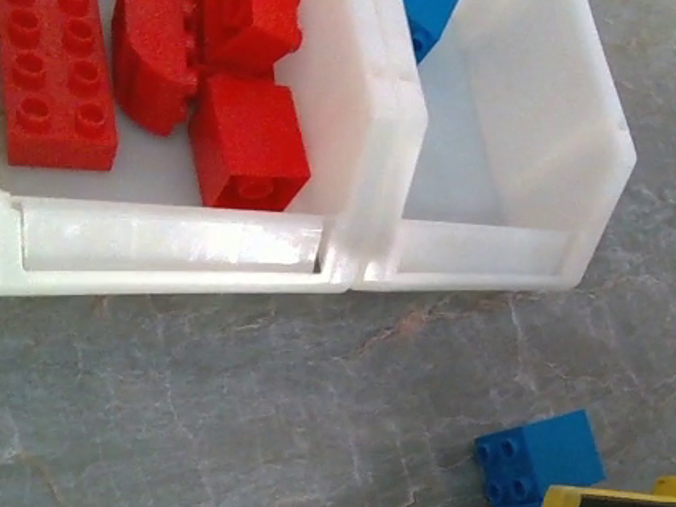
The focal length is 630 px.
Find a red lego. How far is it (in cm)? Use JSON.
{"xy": [244, 125], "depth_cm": 22.1}
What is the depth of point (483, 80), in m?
0.33
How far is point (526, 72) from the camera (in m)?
0.31
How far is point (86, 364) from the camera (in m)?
0.20
